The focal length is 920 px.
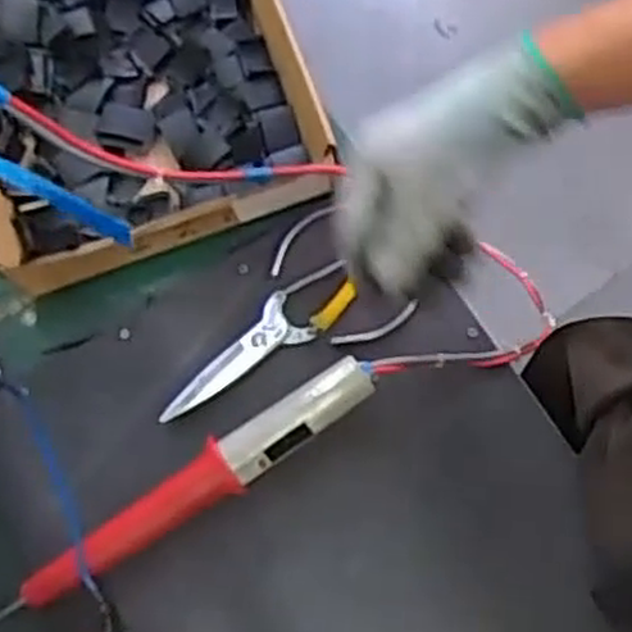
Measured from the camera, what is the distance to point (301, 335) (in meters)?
0.660

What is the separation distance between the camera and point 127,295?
69.4 cm

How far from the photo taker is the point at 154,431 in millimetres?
642

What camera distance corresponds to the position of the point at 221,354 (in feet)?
2.183

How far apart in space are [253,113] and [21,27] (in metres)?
0.191

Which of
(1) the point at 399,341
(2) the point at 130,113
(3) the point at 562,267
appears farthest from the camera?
(3) the point at 562,267

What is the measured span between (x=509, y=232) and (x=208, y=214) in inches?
34.21

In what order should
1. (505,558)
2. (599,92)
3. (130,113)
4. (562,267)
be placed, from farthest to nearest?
(562,267), (130,113), (505,558), (599,92)

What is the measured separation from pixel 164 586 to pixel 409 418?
0.189m

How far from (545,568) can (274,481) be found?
0.183 metres

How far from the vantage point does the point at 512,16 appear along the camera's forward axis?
65.50 inches

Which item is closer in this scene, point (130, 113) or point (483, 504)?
point (483, 504)

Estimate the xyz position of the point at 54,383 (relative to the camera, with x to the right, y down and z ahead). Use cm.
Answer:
(-17.9, 4.7, 66.5)

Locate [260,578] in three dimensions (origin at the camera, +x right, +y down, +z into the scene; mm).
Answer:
(-34, 168, 598)

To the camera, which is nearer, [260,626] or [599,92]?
[599,92]

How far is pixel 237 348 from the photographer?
0.664 metres

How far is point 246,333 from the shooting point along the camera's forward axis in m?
0.668

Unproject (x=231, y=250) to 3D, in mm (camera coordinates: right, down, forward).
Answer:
(-62, -49, 703)

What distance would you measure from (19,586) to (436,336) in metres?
0.323

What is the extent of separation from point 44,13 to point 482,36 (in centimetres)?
108.7

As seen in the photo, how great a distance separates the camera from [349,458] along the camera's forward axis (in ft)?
2.006

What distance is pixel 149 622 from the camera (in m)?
0.597
